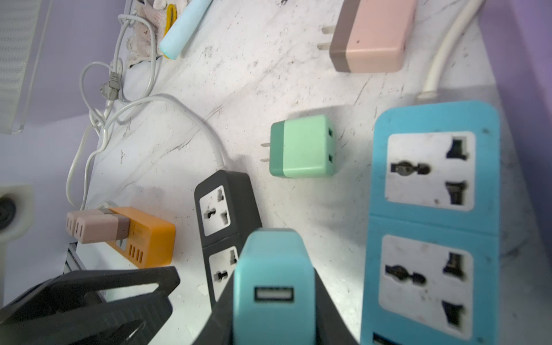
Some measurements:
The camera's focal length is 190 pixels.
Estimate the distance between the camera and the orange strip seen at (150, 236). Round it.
Roughly 23 cm

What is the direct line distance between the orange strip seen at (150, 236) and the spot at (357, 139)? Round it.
Roughly 24 cm

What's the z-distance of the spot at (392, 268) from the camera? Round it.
Roughly 10 cm

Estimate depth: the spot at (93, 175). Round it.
Roughly 48 cm

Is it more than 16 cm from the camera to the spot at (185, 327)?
Yes

